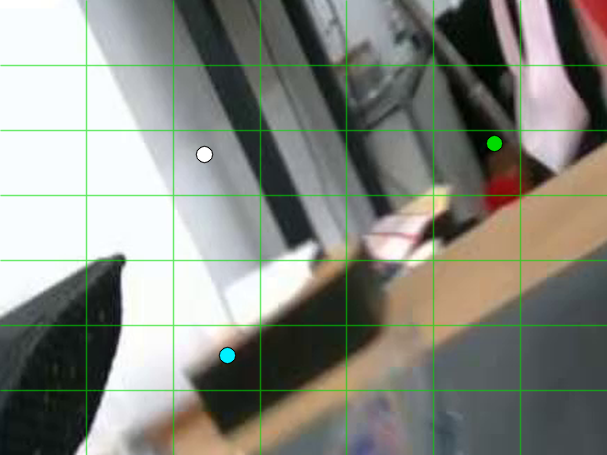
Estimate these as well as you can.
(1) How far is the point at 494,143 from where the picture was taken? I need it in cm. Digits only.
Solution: 274.8
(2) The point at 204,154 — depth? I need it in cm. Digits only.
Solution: 106.4
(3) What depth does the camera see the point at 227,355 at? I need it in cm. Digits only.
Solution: 79.1
